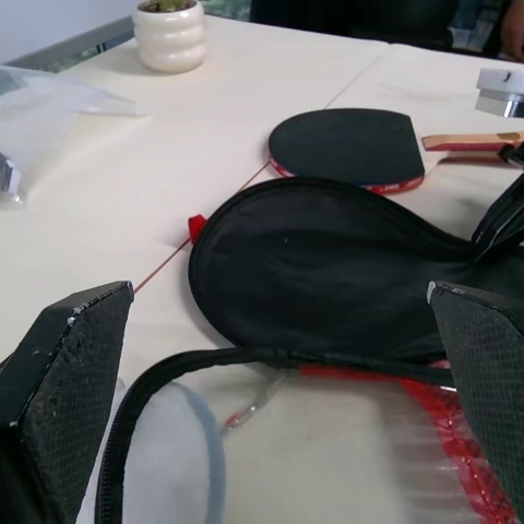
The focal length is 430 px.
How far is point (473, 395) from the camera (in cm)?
8.3
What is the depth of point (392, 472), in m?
0.212
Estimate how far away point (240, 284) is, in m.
0.290
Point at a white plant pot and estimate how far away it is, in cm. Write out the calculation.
Pixel: (167, 36)
Edges: (134, 37), (205, 37)
Size in the image = 205 - 134 = 71 px
Actual size ≈ 9.3 cm
Depth = focal length * actual size / size in the image = 430 * 9.3 / 71 = 56.3 cm
